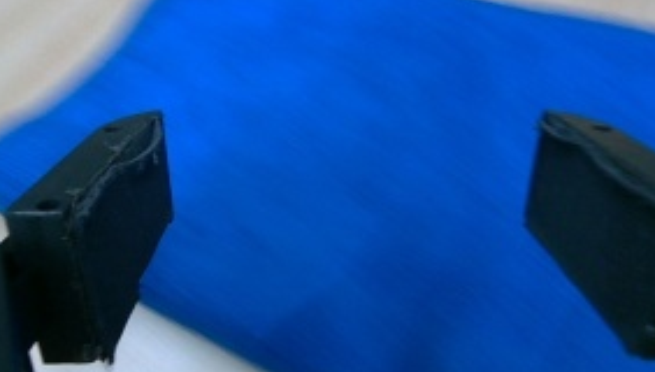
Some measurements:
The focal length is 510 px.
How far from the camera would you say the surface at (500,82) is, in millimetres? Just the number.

182

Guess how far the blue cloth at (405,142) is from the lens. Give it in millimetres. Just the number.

175

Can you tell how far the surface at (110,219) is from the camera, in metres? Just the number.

0.077

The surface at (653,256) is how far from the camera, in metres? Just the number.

0.071

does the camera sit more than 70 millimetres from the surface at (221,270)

yes

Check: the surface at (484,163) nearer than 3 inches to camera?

no

